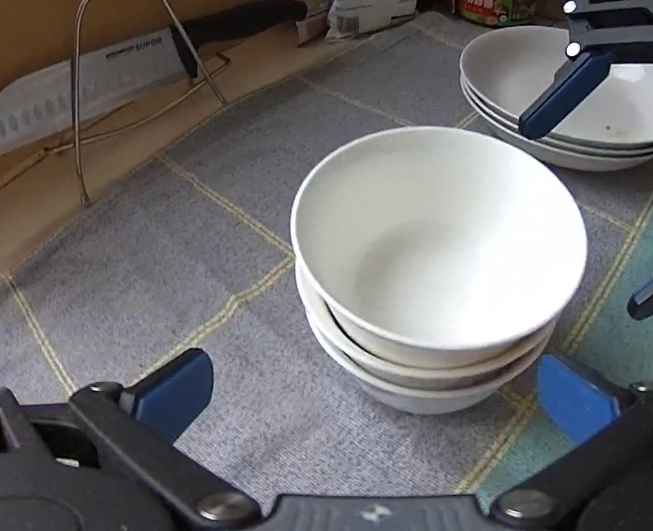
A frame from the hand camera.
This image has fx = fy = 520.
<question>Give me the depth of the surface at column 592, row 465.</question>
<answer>About 6 cm.</answer>
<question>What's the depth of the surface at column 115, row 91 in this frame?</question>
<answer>35 cm, roughly.</answer>
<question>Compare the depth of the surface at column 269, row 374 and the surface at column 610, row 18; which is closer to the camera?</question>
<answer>The nearer one is the surface at column 610, row 18.</answer>
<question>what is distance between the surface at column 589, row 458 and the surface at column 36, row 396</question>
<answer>I get 28 cm.</answer>
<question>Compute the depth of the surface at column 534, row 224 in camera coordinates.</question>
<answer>Somewhere near 20 cm.</answer>
